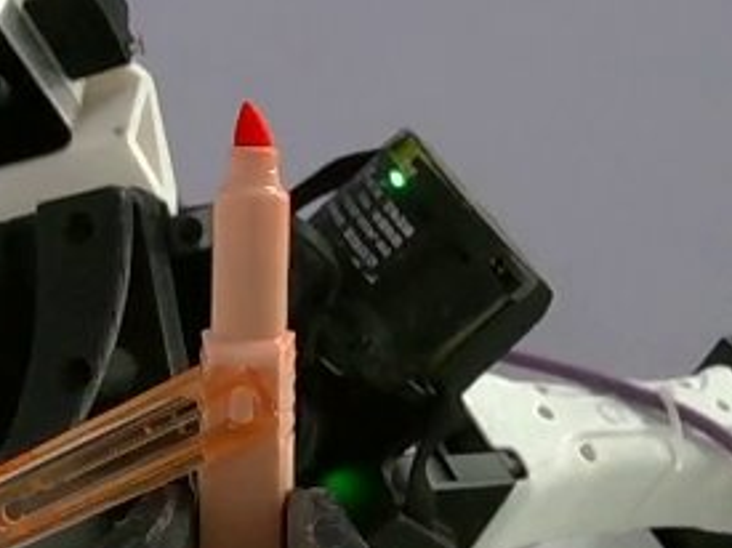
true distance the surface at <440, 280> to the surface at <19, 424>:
12.4 centimeters
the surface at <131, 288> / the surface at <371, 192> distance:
8.2 centimeters
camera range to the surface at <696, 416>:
43.7 centimeters
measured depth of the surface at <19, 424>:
19.4 centimeters
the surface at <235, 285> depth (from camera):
13.8 centimeters
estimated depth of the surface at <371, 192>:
27.9 centimeters
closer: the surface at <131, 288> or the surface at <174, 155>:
the surface at <131, 288>
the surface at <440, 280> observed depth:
28.0 centimeters
